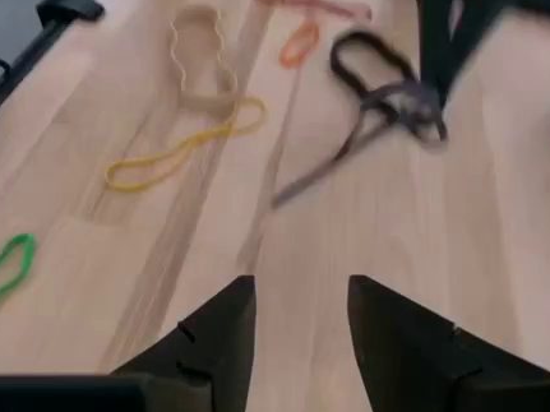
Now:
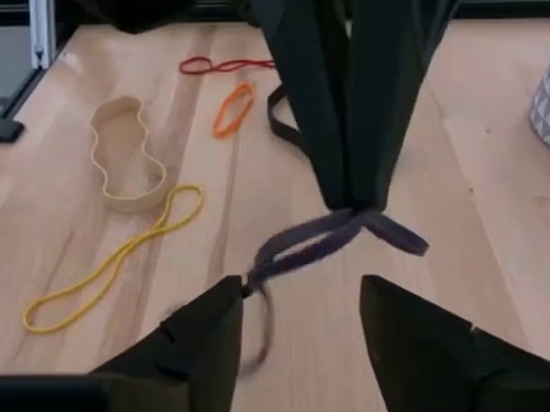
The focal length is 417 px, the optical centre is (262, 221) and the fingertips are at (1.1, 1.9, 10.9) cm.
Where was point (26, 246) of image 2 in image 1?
[106, 117]
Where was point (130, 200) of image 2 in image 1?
[202, 99]
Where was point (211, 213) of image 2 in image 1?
[270, 128]
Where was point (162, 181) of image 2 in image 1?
[234, 89]
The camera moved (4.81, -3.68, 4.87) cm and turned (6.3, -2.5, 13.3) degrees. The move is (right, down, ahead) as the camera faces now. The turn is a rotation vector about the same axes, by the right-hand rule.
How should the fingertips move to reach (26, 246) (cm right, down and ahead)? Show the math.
Match in image 1: (106, 117)
Lens distortion: small
With the camera's turn undone = (106, 117) rotated by (-6.3, 2.5, -13.3) degrees = (115, 200)
Disparity in x = 115 - 26 = 89 px
Pixels from centre = 115 - 262 = -147 px
Depth = (focal length * move right - pixels from centre * move ahead) / disparity = (417 * 4.81 - (-147) * 4.87) / 89 = (2005.77 - (-715.89)) / 89 = 2721.66 / 89 = 30.6 cm
Right of the camera ≈ -17.5 cm
Down from the camera ≈ 1.9 cm
From the fingertips = (right, down, depth) - fingertips = (-17.5, 1.9, 30.6) - (1.1, 1.9, 10.9) = (-18.6, 0.0, 19.7) cm
Between the fingers? no
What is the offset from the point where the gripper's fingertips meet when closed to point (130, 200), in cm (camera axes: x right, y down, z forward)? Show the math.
Match in image 1: (202, 99)
Lens distortion: small
With the camera's turn undone = (202, 99) rotated by (-6.3, 2.5, -13.3) degrees = (201, 162)
Disparity in x = 201 - 130 = 71 px
Pixels from centre = 201 - 262 = -61 px
Depth = (focal length * move right - pixels from centre * move ahead) / disparity = (417 * 4.81 - (-61) * 4.87) / 71 = (2005.77 - (-297.07)) / 71 = 2302.84 / 71 = 32.4 cm
Right of the camera = (x - centre x) * depth / focal length = (130 - 262) * 32.4 / 417 = -10.3 cm
Down from the camera = (y - centre y) * depth / focal length = (200 - 221) * 32.4 / 417 = -1.6 cm
From the fingertips = (right, down, depth) - fingertips = (-10.3, -1.6, 32.4) - (1.1, 1.9, 10.9) = (-11.4, -3.5, 21.5) cm
Between the fingers? no
